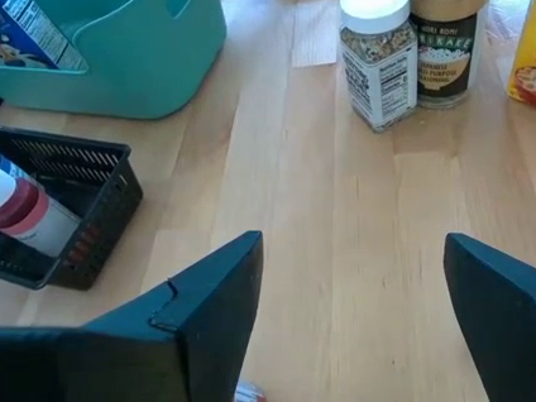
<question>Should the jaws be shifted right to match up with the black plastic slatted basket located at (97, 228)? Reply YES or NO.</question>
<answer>NO</answer>
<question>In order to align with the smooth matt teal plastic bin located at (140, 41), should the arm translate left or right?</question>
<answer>left</answer>
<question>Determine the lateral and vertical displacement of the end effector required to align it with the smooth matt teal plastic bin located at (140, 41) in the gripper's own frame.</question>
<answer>5.8 inches left, 1.9 inches up</answer>
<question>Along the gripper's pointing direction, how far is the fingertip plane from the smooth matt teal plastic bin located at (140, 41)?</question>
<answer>9.5 inches</answer>
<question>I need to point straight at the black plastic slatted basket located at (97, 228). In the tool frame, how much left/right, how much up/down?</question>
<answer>6.5 inches left, 3.0 inches down</answer>
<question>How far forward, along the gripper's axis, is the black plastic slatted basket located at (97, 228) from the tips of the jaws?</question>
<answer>6.4 inches</answer>
